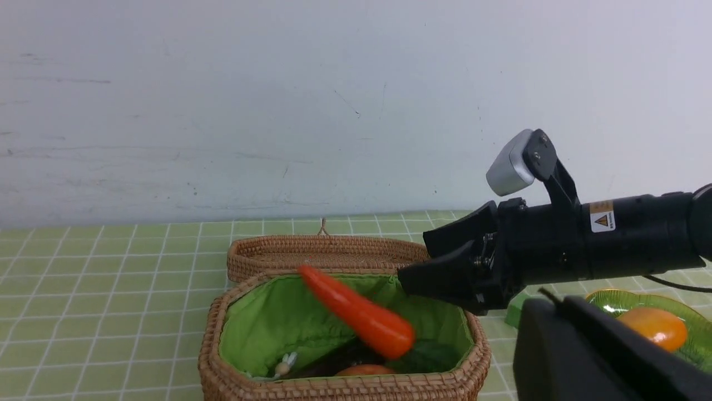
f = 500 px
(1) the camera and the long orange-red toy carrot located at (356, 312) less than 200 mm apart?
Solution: No.
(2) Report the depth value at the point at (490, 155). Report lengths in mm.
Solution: 832 mm.
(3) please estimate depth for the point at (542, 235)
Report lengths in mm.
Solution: 368 mm.
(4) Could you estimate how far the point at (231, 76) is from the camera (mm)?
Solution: 676 mm.
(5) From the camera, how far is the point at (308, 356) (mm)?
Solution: 539 mm.
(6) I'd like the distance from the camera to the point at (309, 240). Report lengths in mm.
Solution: 628 mm.
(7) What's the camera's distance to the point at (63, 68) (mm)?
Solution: 631 mm.
